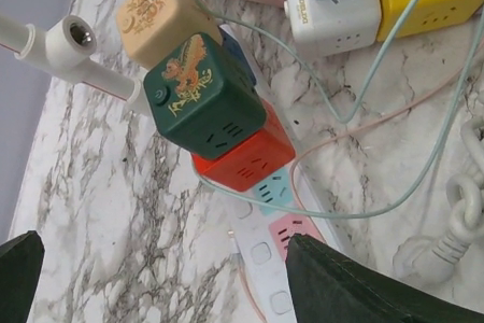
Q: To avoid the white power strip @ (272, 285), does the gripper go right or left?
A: Left.
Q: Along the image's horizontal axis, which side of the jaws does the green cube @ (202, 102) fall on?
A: Right.
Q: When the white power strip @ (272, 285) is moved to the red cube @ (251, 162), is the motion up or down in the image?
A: Up.
